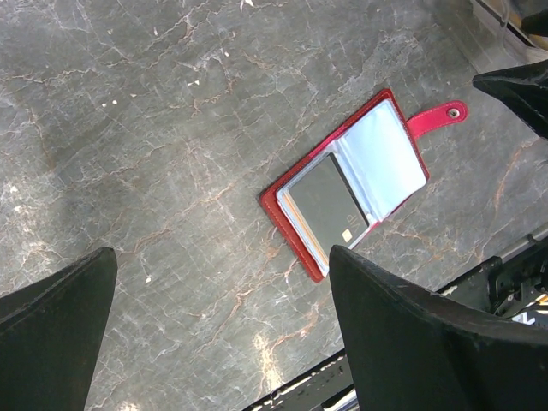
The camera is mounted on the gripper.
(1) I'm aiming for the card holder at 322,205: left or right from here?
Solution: right
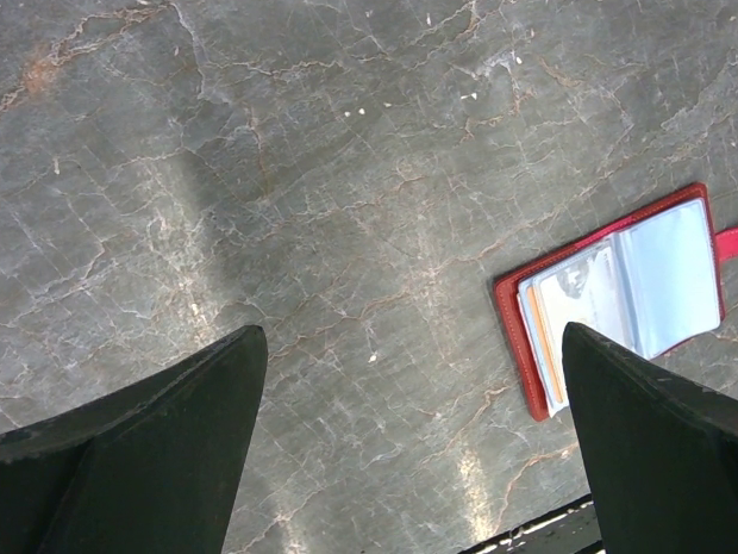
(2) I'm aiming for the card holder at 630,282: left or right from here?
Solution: right
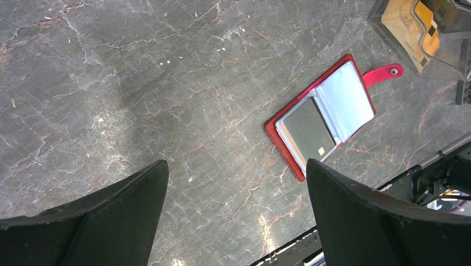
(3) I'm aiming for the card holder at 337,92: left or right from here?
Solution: right
